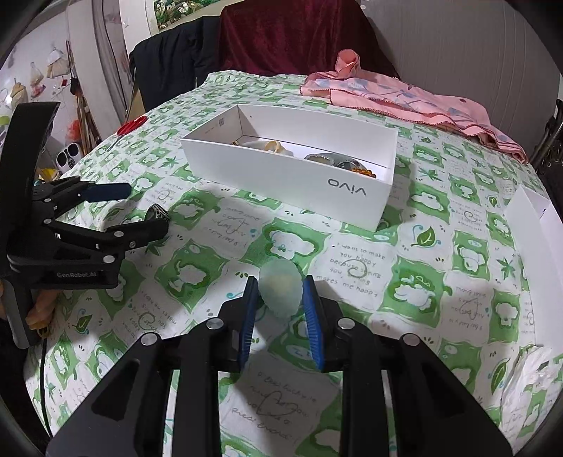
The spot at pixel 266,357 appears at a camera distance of 10.1 centimetres.
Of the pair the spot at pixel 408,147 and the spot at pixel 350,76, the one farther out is the spot at pixel 350,76.
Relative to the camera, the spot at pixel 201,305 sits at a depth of 12.2 centimetres.
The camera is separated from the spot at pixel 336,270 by 13.1 centimetres.
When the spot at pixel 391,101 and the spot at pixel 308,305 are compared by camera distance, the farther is the spot at pixel 391,101.
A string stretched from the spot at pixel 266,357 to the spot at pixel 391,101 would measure 39.5 centimetres.
